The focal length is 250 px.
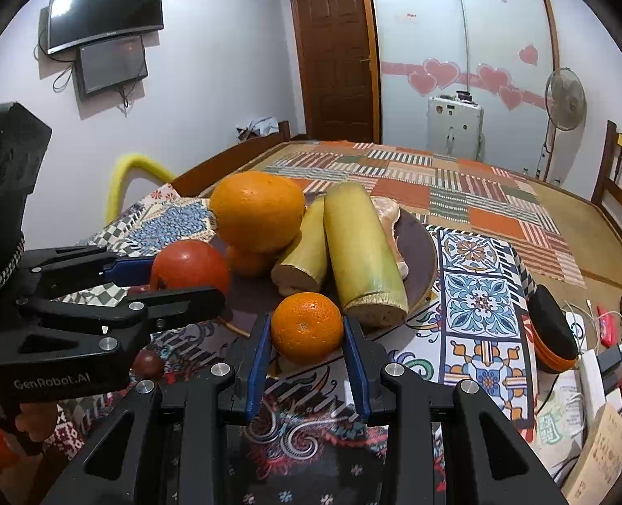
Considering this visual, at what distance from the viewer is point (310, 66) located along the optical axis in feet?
7.152

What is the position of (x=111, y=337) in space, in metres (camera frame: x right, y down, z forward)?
(-0.068, 0.028, 0.063)

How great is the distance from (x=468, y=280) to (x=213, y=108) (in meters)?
1.877

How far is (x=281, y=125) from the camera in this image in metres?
1.276

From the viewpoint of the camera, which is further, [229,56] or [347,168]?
[229,56]

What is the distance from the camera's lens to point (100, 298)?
196mm

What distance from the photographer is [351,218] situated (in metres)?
0.157

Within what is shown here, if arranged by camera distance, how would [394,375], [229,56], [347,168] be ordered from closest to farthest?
1. [394,375]
2. [347,168]
3. [229,56]

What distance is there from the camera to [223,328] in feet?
0.558

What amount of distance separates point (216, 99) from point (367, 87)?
149.2 cm

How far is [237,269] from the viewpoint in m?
0.184

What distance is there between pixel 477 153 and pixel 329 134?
171.7cm

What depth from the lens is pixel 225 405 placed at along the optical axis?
0.062 m

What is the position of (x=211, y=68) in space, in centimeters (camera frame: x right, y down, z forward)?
(-69.0, -131.8, 134.8)

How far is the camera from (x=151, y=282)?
0.398 ft

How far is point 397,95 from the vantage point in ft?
5.282

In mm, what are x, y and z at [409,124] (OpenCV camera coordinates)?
(778, -1013, 1707)

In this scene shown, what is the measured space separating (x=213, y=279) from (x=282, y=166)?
3.123 ft

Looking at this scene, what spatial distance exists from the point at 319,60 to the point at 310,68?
139 millimetres

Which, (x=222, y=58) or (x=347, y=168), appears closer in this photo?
(x=347, y=168)

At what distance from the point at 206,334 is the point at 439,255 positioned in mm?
209

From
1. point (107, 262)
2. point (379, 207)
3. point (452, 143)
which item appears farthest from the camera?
point (452, 143)

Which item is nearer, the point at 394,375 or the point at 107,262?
the point at 394,375
